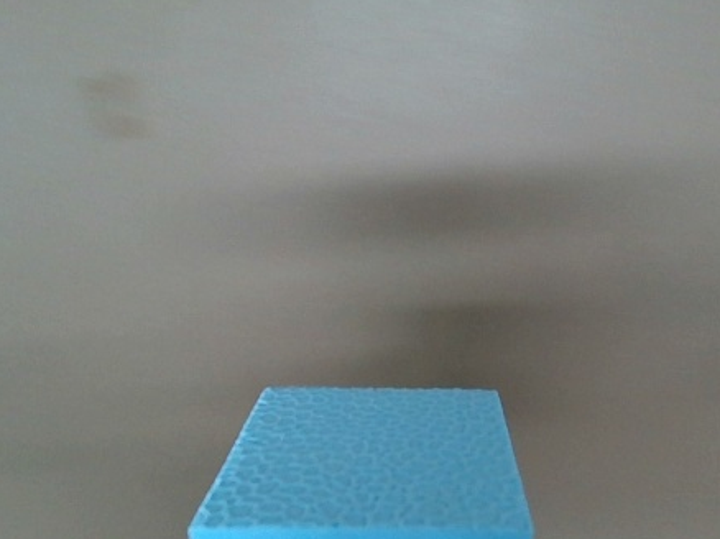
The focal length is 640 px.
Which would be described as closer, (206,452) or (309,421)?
(309,421)

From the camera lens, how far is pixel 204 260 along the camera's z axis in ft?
1.008

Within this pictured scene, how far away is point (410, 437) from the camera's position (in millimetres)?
141

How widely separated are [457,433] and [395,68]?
0.182 m

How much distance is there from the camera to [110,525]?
1.148 ft

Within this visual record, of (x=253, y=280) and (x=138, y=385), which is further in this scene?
(x=138, y=385)

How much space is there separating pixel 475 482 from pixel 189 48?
23.2cm

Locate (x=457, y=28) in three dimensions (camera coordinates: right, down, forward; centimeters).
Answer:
(4.1, -10.0, 26.9)

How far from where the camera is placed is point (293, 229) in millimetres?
298

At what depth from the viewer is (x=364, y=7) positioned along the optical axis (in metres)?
0.271

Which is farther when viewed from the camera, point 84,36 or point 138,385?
point 138,385

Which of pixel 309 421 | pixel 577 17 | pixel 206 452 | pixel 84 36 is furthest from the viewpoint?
pixel 206 452

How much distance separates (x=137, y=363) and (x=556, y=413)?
210mm

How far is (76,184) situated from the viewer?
1.004ft

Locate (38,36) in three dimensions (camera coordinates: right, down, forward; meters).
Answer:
(-0.137, -0.100, 0.292)

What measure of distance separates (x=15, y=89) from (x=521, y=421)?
0.279m

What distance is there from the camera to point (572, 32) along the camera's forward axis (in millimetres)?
263

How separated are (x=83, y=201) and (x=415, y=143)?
0.510ft

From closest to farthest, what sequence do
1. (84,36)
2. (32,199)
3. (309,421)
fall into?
(309,421) < (84,36) < (32,199)

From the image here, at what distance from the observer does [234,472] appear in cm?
13.0

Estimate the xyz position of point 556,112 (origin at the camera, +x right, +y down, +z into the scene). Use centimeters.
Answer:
(8.5, -6.8, 27.2)

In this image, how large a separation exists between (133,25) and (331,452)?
0.225m

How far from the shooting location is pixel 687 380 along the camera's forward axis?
29.3 cm
